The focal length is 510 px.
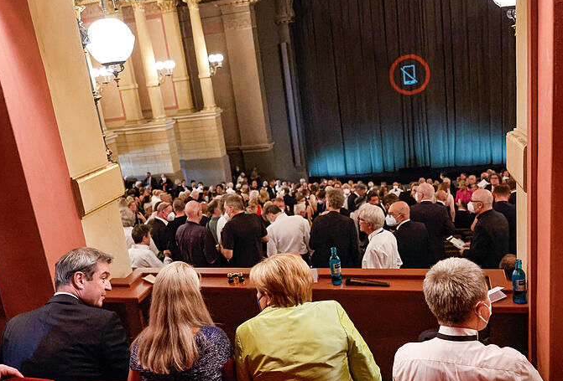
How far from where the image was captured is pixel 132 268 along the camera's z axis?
3.88 metres

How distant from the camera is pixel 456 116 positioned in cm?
1431

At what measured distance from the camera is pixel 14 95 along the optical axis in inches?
105

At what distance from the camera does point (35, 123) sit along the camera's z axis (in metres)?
2.79

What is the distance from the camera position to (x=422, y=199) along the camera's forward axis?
5.17 m

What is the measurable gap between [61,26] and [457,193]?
6493mm

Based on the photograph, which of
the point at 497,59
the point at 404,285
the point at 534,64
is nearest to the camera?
the point at 534,64

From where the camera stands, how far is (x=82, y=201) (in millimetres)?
3051

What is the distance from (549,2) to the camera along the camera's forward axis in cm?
184

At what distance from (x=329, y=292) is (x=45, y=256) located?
1.61 m

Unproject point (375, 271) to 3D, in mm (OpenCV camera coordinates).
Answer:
(535, 464, 2910)

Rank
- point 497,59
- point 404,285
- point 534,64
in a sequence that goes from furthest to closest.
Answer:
point 497,59
point 404,285
point 534,64

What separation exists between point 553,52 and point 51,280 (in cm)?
273

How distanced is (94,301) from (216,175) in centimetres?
1151

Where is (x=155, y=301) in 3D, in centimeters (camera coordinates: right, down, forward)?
(-52, 46, 210)

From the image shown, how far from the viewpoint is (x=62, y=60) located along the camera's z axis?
2.99 meters

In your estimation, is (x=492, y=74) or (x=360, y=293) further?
(x=492, y=74)

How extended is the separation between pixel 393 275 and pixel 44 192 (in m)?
2.00

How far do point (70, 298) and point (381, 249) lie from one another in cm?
240

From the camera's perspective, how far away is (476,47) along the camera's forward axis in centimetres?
1360

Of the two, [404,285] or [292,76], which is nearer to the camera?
[404,285]

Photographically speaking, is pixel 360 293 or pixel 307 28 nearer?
pixel 360 293

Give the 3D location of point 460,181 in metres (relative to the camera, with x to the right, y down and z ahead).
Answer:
(2.94, -0.15, 8.47)
